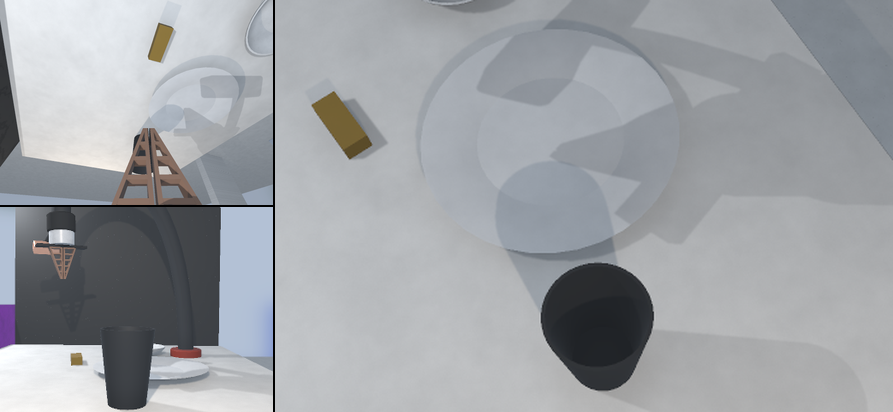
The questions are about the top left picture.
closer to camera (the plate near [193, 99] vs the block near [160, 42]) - the block
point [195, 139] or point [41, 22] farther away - point [195, 139]
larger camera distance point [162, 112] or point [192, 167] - point [192, 167]
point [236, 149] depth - 202.7 cm
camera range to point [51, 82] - 32.3 cm
